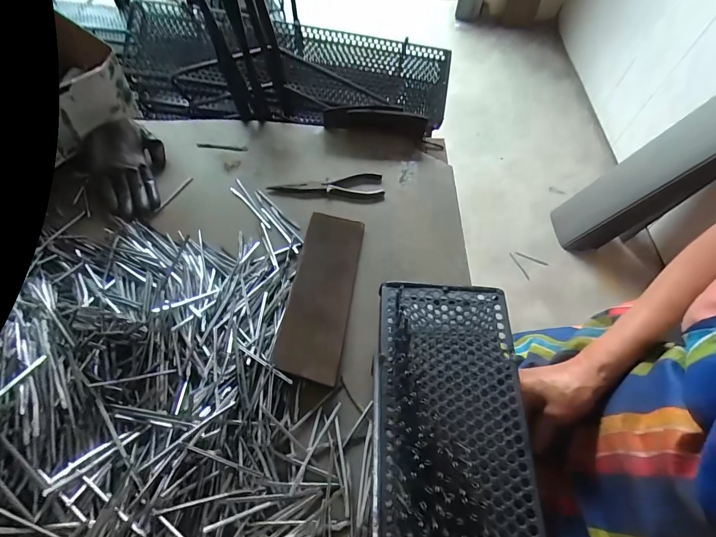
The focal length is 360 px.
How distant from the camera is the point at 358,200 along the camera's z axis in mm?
600

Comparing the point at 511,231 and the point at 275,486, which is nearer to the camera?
the point at 275,486

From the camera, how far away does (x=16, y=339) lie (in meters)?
0.387

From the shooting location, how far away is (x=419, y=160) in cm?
65.1

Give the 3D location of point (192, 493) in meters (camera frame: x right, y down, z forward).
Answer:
(-0.168, 0.229, 0.368)

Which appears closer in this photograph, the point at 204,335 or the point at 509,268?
the point at 204,335

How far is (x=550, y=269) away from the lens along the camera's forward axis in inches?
45.20

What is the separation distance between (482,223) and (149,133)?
41.84 inches

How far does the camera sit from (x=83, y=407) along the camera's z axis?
0.373 metres

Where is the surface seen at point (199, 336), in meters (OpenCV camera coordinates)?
(-0.202, 0.086, 0.461)

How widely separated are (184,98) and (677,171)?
4.046 ft

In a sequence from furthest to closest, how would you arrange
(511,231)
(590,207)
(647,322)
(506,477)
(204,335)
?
(511,231)
(590,207)
(204,335)
(647,322)
(506,477)

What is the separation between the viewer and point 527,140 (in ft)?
4.622

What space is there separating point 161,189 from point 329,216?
0.290 metres

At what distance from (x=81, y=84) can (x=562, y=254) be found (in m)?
1.280

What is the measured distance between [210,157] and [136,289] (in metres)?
0.267

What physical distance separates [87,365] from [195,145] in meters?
0.408

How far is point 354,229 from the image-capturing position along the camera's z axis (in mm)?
563

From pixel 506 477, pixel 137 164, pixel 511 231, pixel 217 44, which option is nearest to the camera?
pixel 506 477

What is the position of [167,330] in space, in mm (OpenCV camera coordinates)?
(-236, 76, 448)

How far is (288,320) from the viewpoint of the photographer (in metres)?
0.468

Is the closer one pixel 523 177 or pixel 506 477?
pixel 506 477

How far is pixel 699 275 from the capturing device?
14.55 inches
